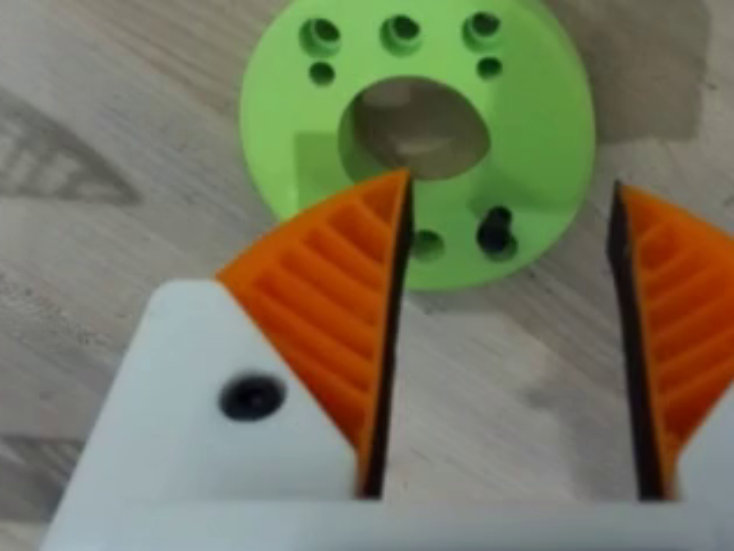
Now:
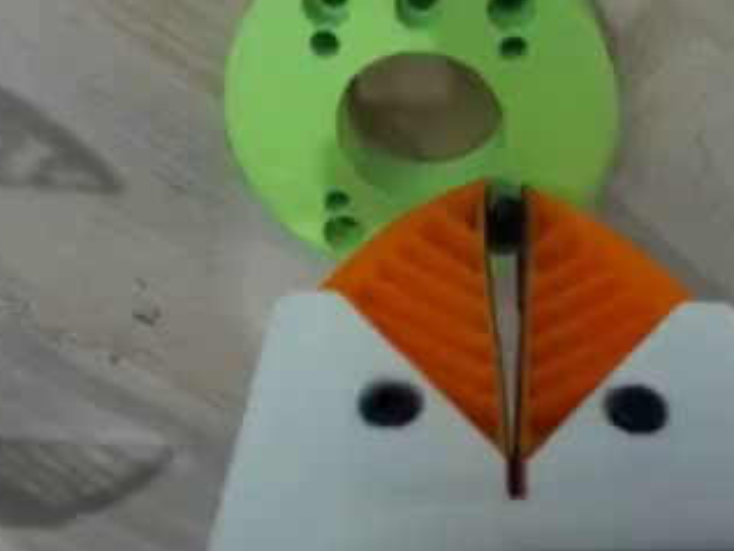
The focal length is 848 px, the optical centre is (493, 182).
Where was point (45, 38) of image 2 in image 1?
[71, 63]
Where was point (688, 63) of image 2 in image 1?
[648, 74]
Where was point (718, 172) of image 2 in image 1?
[686, 179]
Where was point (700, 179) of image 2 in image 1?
[669, 185]
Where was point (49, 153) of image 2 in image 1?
[77, 168]
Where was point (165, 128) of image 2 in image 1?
[176, 143]
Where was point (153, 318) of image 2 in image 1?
hidden
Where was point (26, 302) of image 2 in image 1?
[59, 306]
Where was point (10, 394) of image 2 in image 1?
[46, 394]
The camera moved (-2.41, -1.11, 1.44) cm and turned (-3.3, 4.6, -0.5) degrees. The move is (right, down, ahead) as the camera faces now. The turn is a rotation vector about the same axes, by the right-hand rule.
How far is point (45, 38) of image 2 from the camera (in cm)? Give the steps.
Same point in image 1: (71, 63)
Lens distortion: small
Without the rotation = (71, 63) rotated by (3.3, -4.6, 0.5) degrees = (-21, 2)
Shift in x = -21 - 45 = -66 px
Pixels from centre = -21 - 493 = -514 px
Depth = (focal length * move right - pixels from centre * move ahead) / shift = (848 * (-2.41) - (-514) * 1.44) / (-66) = (-2043.68 - (-740.16)) / (-66) = -1303.52 / (-66) = 19.8 cm
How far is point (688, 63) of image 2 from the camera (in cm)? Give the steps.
Same point in image 1: (648, 74)
Lens distortion: small
Without the rotation = (648, 74) rotated by (3.3, -4.6, 0.5) degrees = (581, 27)
Shift in x = 581 - 688 = -107 px
Pixels from centre = 581 - 493 = 88 px
Depth = (focal length * move right - pixels from centre * move ahead) / shift = (848 * (-2.41) - 88 * 1.44) / (-107) = (-2043.68 - 126.72) / (-107) = -2170.4 / (-107) = 20.3 cm
